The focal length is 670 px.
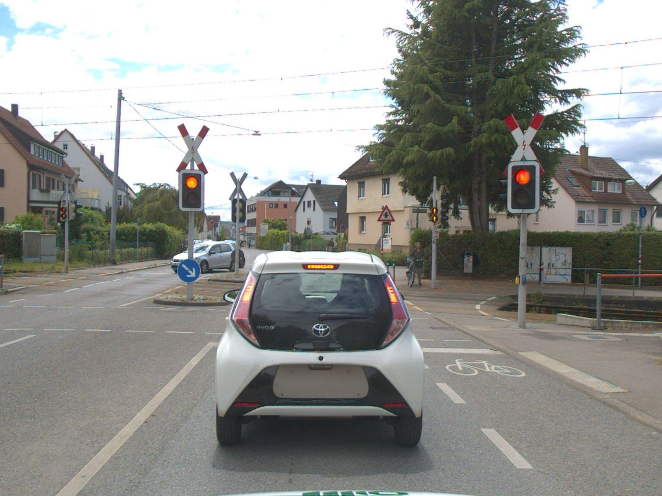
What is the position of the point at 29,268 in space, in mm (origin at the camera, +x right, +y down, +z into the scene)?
(-14242, 920, 31339)

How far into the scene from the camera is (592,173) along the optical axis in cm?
6060

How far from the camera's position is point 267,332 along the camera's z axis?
494 centimetres

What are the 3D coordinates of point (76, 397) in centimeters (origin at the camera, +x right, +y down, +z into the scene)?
(-256, 142, 667)

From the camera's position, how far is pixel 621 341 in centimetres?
1156

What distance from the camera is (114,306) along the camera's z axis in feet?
53.1

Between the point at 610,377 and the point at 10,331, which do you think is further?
the point at 10,331

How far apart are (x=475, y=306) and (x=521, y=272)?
8011 millimetres

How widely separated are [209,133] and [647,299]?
14993 millimetres

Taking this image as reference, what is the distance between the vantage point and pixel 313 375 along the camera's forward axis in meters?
4.94

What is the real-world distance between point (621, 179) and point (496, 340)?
55.6 m

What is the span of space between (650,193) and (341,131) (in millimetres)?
60030

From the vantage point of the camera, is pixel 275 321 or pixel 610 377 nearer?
pixel 275 321

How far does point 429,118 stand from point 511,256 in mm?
6527

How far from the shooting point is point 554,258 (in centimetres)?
2644

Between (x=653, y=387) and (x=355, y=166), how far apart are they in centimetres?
5102

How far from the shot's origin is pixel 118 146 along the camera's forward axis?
39.7m

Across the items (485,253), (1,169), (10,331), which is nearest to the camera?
(10,331)

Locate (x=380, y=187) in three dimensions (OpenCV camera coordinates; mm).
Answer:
(3925, -4629, 53657)

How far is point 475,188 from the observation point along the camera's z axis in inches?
1114

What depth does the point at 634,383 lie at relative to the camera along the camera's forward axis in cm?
771

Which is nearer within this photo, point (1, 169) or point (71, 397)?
point (71, 397)

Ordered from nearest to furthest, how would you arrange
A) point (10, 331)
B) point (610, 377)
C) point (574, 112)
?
1. point (610, 377)
2. point (10, 331)
3. point (574, 112)
